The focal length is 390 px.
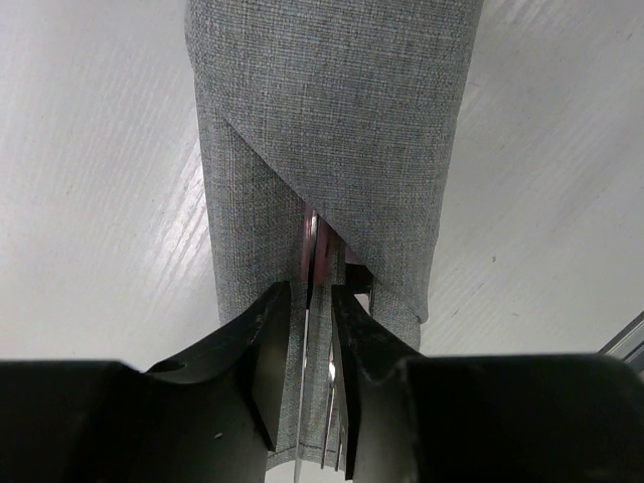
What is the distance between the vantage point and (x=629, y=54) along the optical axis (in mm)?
136

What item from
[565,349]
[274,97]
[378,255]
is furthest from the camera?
[565,349]

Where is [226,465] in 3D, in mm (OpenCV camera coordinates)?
(-17, 37, 66)

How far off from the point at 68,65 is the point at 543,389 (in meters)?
0.17

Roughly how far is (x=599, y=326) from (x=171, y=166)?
8.02 inches

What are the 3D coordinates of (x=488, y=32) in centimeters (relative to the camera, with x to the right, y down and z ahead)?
(5.6, -7.3, 13.3)

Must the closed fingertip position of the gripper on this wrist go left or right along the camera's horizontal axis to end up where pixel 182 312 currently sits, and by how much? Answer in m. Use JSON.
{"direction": "left", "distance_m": 0.059}

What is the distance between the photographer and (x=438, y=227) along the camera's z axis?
0.493 feet

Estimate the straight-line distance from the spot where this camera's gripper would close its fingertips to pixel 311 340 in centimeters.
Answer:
2.8

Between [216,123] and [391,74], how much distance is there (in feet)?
0.19

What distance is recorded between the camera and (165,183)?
0.15m

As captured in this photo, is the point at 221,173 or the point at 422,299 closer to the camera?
the point at 221,173

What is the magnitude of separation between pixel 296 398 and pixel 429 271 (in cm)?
8.0

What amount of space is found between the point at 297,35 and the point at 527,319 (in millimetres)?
156

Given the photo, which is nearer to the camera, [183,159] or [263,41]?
[263,41]

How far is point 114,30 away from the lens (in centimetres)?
13.0

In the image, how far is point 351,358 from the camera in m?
0.08

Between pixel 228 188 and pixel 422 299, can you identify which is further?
pixel 422 299

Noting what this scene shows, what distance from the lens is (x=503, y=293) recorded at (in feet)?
0.58

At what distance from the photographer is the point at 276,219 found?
14.4cm

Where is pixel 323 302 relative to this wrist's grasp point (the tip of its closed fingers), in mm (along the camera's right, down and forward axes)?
(5, 6, 11)

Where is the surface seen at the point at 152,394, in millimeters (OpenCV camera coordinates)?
(-18, 15, 40)

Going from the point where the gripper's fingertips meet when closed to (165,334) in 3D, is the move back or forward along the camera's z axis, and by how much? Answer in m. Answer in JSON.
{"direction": "forward", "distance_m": 0.034}

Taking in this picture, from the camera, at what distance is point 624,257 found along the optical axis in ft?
0.56

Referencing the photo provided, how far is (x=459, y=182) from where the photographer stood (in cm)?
15.5

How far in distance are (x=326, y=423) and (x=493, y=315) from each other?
0.09 meters

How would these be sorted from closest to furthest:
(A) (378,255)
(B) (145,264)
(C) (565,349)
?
(A) (378,255) < (B) (145,264) < (C) (565,349)
